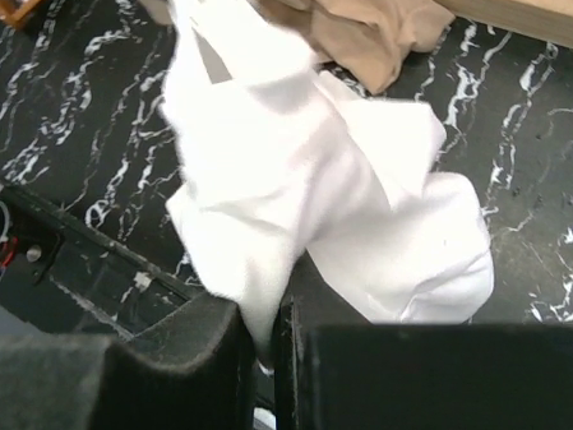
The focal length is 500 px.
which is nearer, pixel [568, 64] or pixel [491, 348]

Pixel [491, 348].

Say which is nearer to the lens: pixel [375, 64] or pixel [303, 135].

Pixel [303, 135].

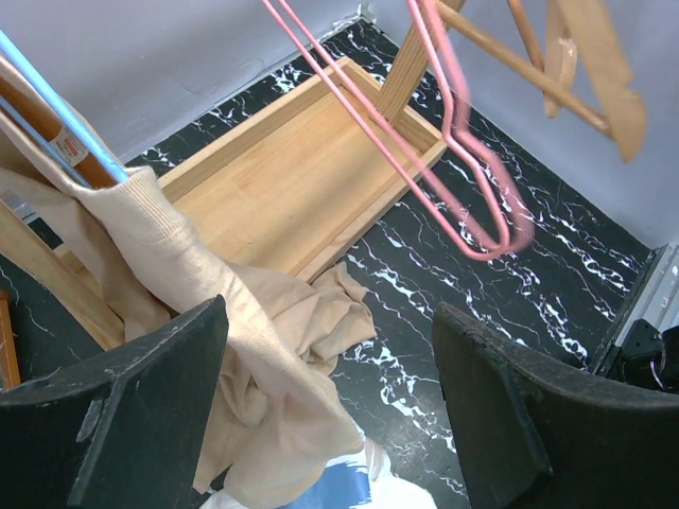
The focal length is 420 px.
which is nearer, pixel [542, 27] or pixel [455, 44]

Pixel [542, 27].

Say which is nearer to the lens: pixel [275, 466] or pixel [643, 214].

Pixel [275, 466].

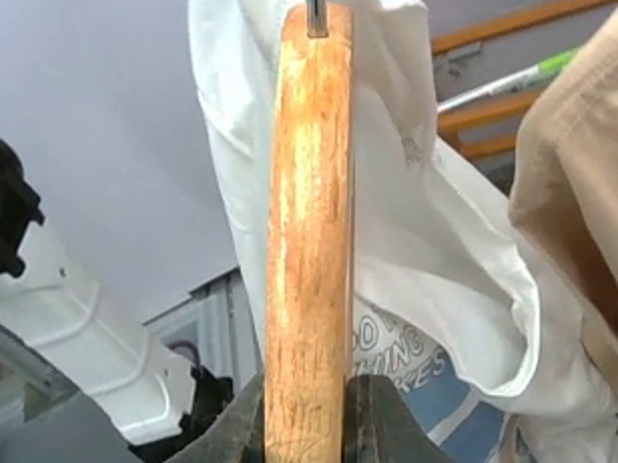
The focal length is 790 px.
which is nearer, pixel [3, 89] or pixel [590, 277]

Pixel [590, 277].

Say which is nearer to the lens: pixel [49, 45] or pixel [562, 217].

Pixel [562, 217].

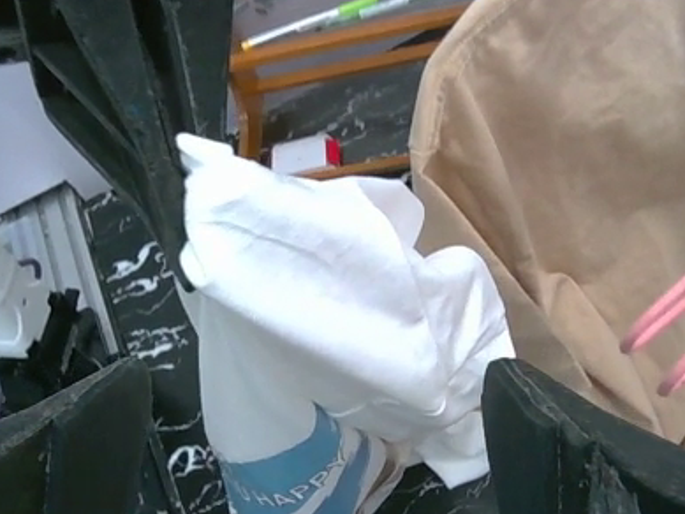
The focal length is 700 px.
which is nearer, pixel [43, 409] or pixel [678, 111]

Pixel [43, 409].

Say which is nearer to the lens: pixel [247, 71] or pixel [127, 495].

Pixel [127, 495].

